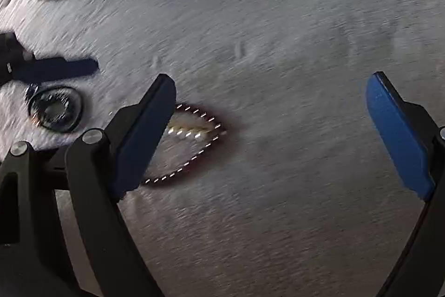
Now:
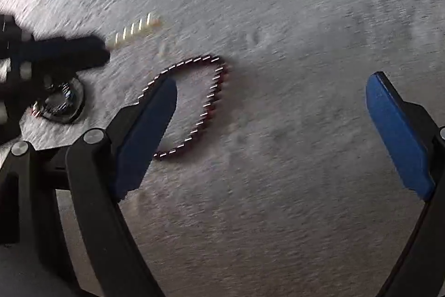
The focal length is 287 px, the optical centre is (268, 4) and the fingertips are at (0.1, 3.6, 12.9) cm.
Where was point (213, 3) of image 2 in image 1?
[204, 16]
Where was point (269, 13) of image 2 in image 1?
[257, 26]
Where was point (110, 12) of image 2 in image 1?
[106, 25]
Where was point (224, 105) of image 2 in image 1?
[213, 115]
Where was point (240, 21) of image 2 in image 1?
[229, 33]
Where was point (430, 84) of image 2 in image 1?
[411, 93]
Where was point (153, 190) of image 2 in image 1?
[148, 195]
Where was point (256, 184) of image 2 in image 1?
[243, 188]
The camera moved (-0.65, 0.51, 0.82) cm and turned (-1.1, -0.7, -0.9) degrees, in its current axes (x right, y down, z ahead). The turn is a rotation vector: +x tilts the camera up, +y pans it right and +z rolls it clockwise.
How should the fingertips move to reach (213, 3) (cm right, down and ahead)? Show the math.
Match in image 1: (204, 16)
Lens distortion: small
With the camera's turn undone = (204, 16) rotated by (1.1, 0.7, 0.9) degrees = (208, 9)
Shift in y = 9 - 3 = 6 px, too small to triangulate
Depth ≈ 19.6 cm
Right of the camera = (x - centre x) * depth / focal length = (213 - 268) * 19.6 / 287 = -3.8 cm
Down from the camera = (y - centre y) * depth / focal length = (3 - 4) * 19.6 / 287 = -0.1 cm
Offset = (right, down, depth) - fingertips = (-3.8, -0.1, 19.6) - (0.1, 3.6, 12.9) = (-3.9, -3.7, 6.7) cm
Between the fingers? no
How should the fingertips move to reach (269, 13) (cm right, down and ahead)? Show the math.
Match in image 1: (257, 26)
Lens distortion: small
With the camera's turn undone = (257, 26) rotated by (1.1, 0.7, 0.9) degrees = (260, 20)
Shift in x = 260 - 269 = -9 px, too small to triangulate
Depth ≈ 18.2 cm
Right of the camera = (x - centre x) * depth / focal length = (269 - 268) * 18.2 / 287 = 0.1 cm
Down from the camera = (y - centre y) * depth / focal length = (13 - 4) * 18.2 / 287 = 0.6 cm
Offset = (right, down, depth) - fingertips = (0.1, 0.6, 18.2) - (0.1, 3.6, 12.9) = (0.0, -3.0, 5.3) cm
Between the fingers? no
